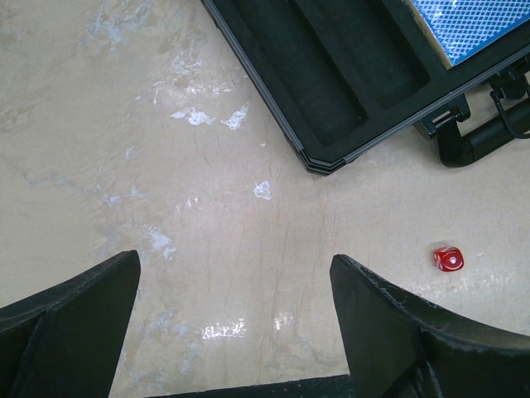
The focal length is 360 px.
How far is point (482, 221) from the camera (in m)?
0.309
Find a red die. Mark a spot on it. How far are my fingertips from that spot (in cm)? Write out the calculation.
Where the fingertips would meet: pixel (234, 259), depth ~ 14.8 cm
Red die: pixel (445, 254), depth ~ 29.9 cm
Forward = object depth - fingertip depth = 29.9 - 14.8 = 15.1 cm
Right of the fingertips ~ 17.1 cm
Down from the fingertips ~ 2.1 cm
Straight-line distance = sqrt(forward**2 + right**2 + down**2) = sqrt(15.1**2 + 17.1**2 + 2.1**2) = 22.9 cm
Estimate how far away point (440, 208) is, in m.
0.313
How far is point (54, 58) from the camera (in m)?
0.347
